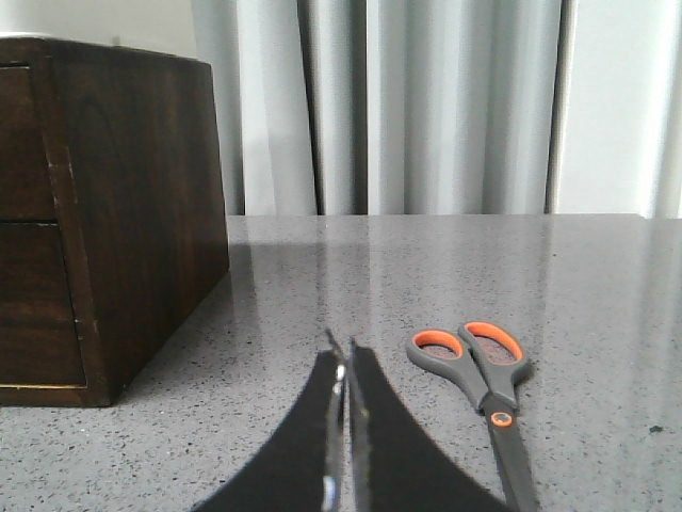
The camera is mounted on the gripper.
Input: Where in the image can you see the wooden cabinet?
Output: <129, 213>
